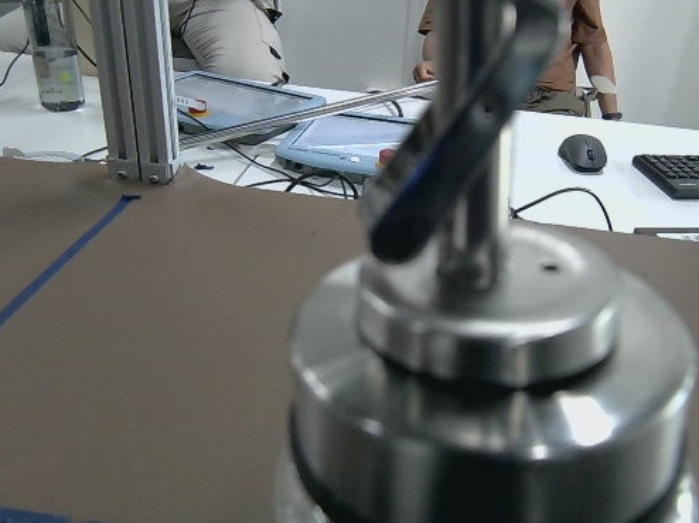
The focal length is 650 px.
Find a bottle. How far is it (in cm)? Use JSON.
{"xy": [45, 7], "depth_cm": 102.7}
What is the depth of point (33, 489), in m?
0.346
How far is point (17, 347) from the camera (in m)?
0.441
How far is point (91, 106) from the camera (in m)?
1.126
